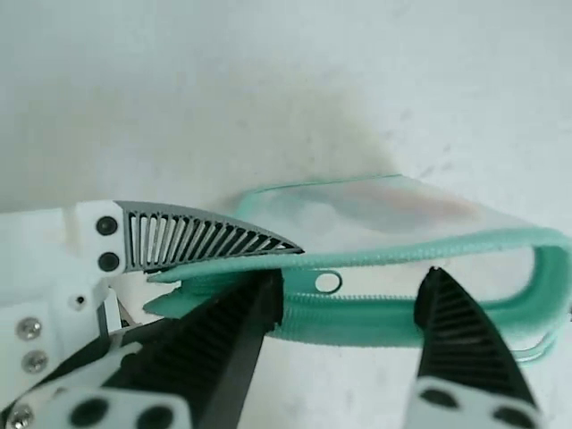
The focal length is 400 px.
I want to know how far the table at (179,90) is from the camera. Round it. -> 12 inches
Please report the distance between the lens and the spot at (229,66). Round it. -> 12 inches
Taking depth into account, what's the distance between the table at (179,90) and the spot at (314,142)? Round it. -> 4 inches
Estimate the camera's range to the spot at (173,413). Round it. -> 3 inches
Find the distance between the spot at (401,32) and the camera. Round it. -> 12 inches
Checking: how far is the spot at (16,54) from my camera right now? Round it. -> 12 inches
How far away does the spot at (180,79) sit from the point where this was shot? Round it. -> 12 inches
